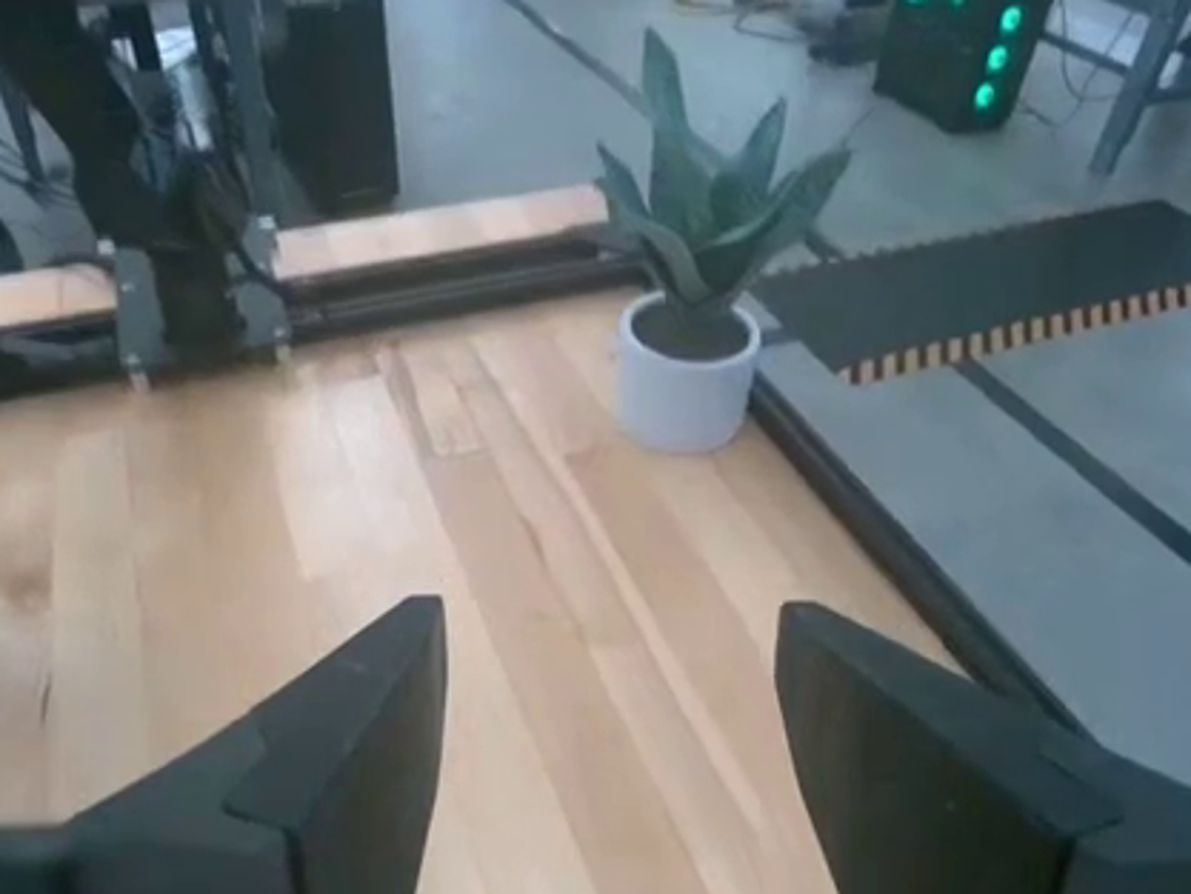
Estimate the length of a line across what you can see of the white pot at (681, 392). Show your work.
Real size ≈ 9.1 cm
Edge pixels: (618, 364), (750, 388)
Size in pixels = √((750 - 618)² + (388 - 364)²) = 134 px
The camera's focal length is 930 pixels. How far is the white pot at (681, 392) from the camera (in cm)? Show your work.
Depth = focal length · real size / size in pixels = 930 · 9.1 / 134 = 63.2 cm
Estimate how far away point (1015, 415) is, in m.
2.134
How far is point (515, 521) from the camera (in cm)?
60.2
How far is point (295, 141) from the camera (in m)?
2.710
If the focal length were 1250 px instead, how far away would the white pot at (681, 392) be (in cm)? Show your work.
Depth = focal length · real size / size in pixels = 1250 · 9.1 / 134 = 84.9 cm
